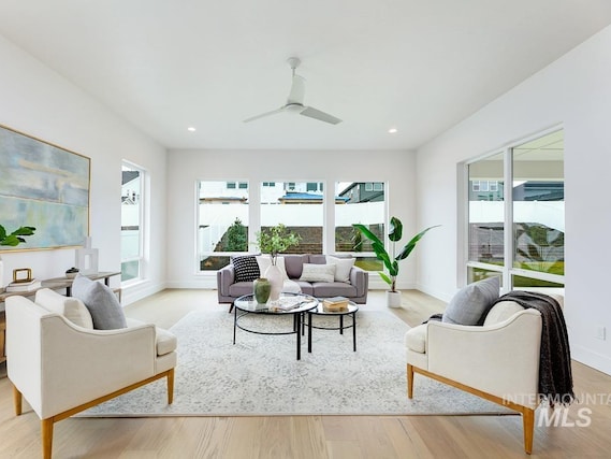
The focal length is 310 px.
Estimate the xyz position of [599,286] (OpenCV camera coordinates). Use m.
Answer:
(2.55, 0.49, 2.86)

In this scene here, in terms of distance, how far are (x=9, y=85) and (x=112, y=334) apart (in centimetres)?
264

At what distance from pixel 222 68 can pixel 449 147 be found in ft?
12.6

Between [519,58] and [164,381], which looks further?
[519,58]

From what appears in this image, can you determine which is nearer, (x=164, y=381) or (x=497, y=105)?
(x=164, y=381)

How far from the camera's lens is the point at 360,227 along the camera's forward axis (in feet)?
17.1

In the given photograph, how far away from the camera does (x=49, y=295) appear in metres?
1.91

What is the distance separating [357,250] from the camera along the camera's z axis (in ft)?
21.4

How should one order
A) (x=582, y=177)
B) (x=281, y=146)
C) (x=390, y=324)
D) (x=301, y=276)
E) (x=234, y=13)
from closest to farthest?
(x=234, y=13) < (x=582, y=177) < (x=390, y=324) < (x=301, y=276) < (x=281, y=146)

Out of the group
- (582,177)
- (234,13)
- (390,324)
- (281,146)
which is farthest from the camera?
(281,146)

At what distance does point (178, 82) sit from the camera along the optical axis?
3455 mm

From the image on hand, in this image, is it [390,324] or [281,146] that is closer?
[390,324]

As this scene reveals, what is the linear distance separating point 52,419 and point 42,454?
0.72 feet

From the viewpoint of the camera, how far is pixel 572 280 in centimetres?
311

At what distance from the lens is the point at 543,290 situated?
3585mm

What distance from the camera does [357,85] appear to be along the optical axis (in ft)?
11.8

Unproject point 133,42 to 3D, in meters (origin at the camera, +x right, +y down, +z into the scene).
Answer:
(-1.51, -1.64, 2.69)

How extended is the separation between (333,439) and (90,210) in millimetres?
3847

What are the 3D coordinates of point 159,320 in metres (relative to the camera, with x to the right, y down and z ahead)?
(-1.93, 1.20, 4.06)

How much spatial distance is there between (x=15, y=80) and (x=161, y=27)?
61.1 inches

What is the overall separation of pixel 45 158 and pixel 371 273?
17.9 feet

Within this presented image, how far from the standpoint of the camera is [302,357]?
2953 millimetres

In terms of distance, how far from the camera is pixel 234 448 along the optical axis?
1732mm
